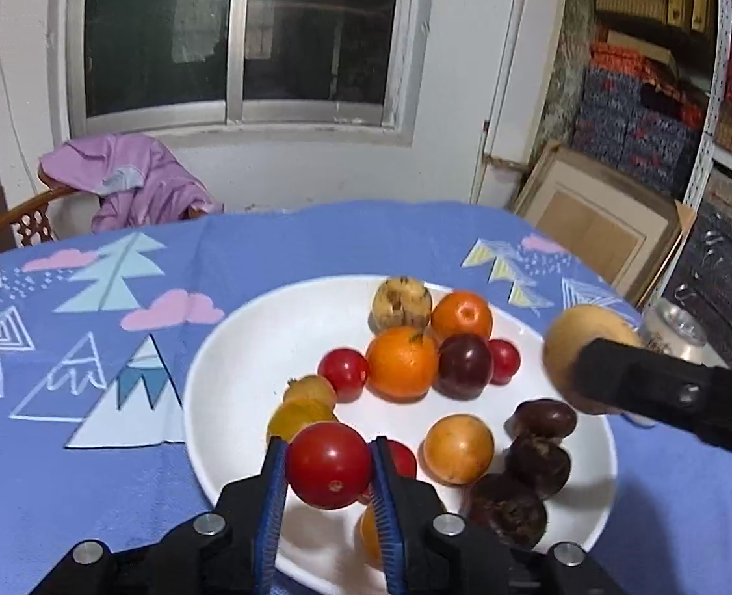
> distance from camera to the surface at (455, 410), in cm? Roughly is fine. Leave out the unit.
25
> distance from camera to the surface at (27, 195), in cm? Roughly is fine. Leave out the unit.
92
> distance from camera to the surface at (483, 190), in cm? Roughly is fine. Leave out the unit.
148
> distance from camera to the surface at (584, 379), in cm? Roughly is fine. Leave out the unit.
11
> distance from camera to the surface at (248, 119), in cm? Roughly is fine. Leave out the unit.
120
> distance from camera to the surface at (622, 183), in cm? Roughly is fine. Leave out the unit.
106
